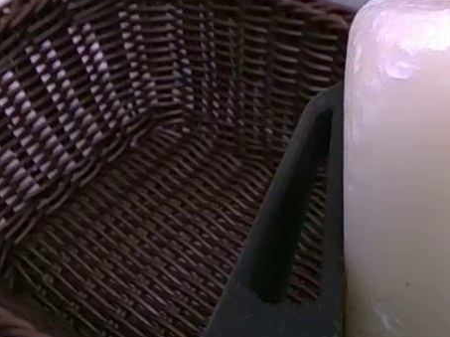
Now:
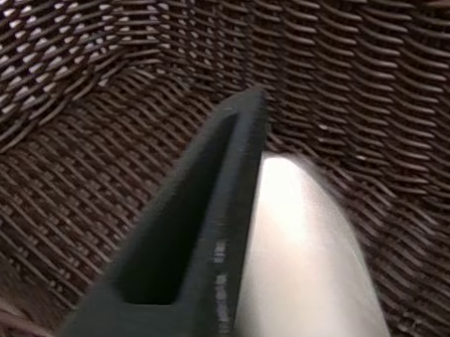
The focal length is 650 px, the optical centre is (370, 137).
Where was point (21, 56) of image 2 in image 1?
[62, 125]
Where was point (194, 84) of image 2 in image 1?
[217, 141]
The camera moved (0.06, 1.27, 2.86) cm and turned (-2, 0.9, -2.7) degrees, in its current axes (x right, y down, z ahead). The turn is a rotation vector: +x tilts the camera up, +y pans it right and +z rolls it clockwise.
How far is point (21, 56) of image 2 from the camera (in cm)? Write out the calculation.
In image 1: (62, 125)
Lens distortion: small
Without the rotation = (62, 125) rotated by (2, -0.9, 2.7) degrees = (50, 87)
Parallax in y = 87 − 56 = 31 px
Pixels from centre = 87 − 137 = -50 px
Depth = (focal length × move down − pixels from centre × move ahead) / parallax = (650 × 1.27 − (-50) × 2.86) / 31 = (825.5 − (-143)) / 31 = 968.5 / 31 = 31.2 cm
